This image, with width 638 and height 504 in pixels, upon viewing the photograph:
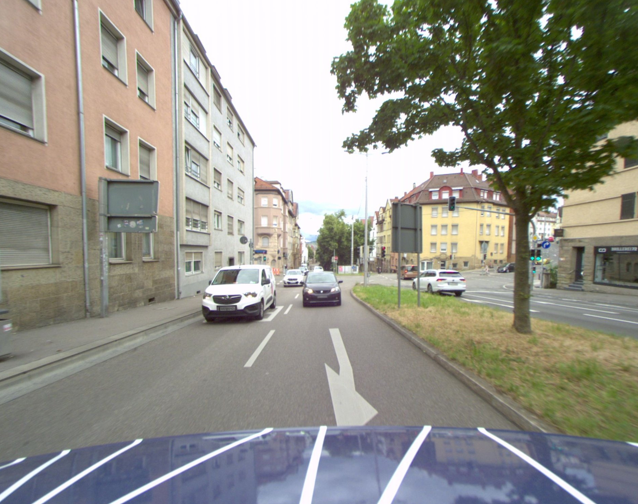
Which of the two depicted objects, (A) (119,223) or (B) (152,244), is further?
(B) (152,244)

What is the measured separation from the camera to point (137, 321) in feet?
30.6

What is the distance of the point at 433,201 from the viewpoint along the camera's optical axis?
185ft

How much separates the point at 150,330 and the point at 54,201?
397 cm

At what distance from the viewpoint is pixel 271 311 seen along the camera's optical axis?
12507mm

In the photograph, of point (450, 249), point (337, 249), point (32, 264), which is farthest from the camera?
point (337, 249)

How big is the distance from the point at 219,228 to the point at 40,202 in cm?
1426

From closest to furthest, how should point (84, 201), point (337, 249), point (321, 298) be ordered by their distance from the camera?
point (84, 201) < point (321, 298) < point (337, 249)

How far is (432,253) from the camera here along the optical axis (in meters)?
56.4

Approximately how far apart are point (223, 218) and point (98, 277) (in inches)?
517

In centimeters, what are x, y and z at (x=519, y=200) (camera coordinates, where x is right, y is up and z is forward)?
(361, 91, 555)

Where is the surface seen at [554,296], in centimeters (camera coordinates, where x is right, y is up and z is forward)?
(1473, -283, 1882)

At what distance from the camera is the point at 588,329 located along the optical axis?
781 centimetres

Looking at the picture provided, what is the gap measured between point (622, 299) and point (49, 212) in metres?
24.7

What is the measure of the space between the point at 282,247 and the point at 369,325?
49686mm

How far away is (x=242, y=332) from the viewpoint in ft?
27.7

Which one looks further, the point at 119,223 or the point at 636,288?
the point at 636,288

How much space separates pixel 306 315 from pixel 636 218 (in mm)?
20327

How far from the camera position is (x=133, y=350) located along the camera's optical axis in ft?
22.3

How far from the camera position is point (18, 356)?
5596 mm

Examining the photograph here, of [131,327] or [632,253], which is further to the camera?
[632,253]

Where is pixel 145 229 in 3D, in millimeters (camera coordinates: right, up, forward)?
(-4972, 616, 9017)

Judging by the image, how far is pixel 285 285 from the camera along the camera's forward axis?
32088mm
